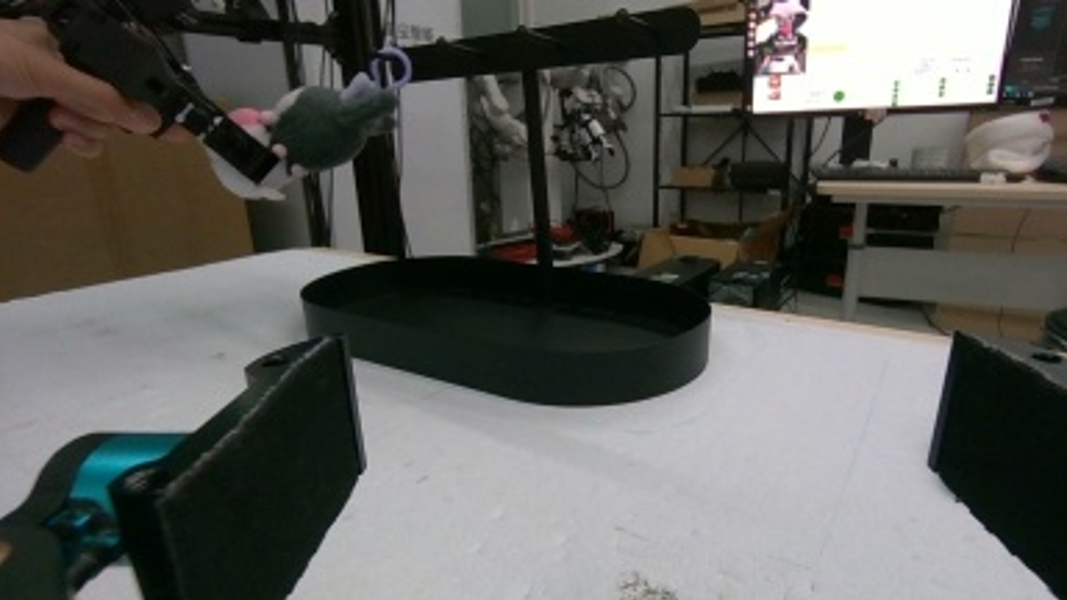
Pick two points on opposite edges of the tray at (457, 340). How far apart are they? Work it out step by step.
Physical size ≈ 25.3 cm
Opposite edges: (305, 305), (708, 355)
Size in pixels = √((708 − 305)² + (355 − 305)²) = 406 px
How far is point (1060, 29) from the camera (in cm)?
136.6
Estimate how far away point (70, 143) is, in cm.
37.5
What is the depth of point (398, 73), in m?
0.443
